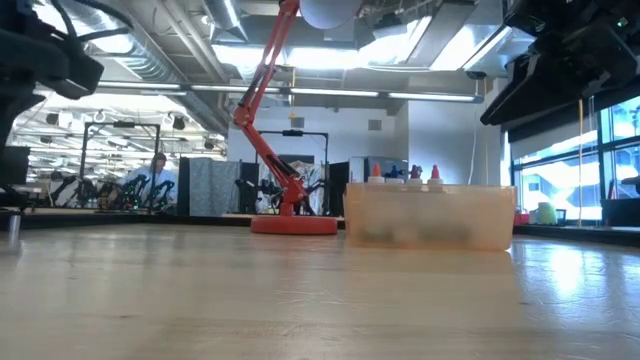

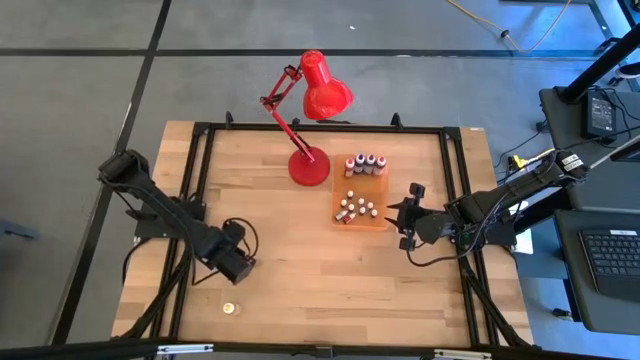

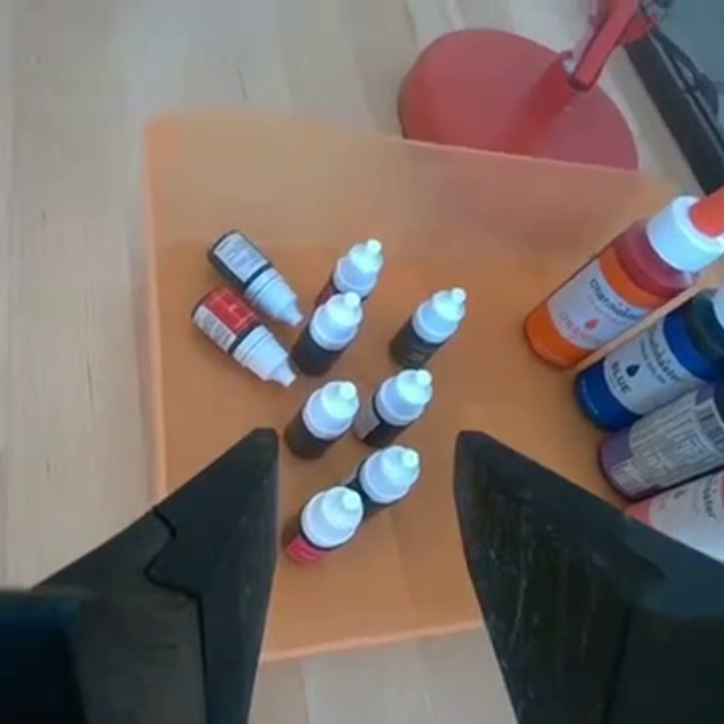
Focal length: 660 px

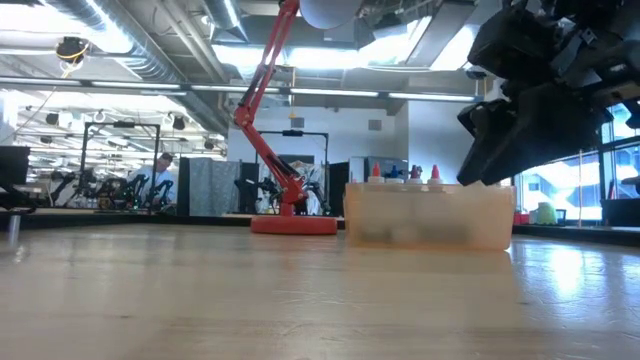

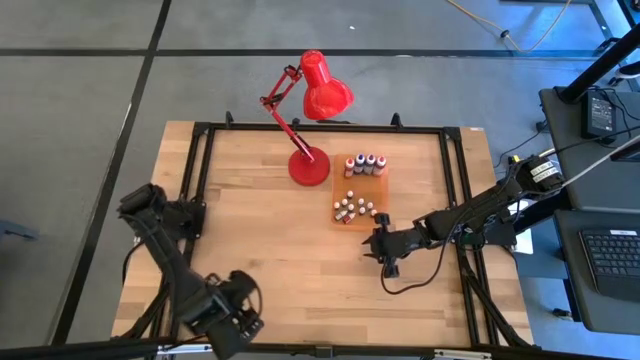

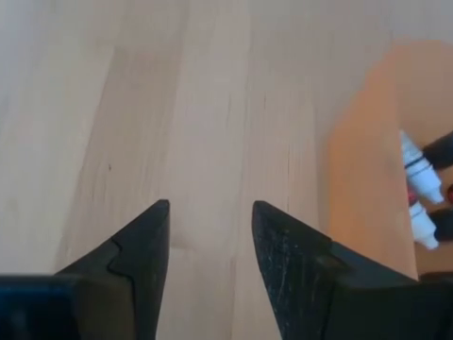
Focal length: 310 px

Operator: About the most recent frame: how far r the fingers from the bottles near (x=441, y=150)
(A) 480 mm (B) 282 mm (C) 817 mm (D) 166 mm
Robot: (D) 166 mm
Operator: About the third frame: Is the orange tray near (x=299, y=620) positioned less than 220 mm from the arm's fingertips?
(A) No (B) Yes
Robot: (B) Yes
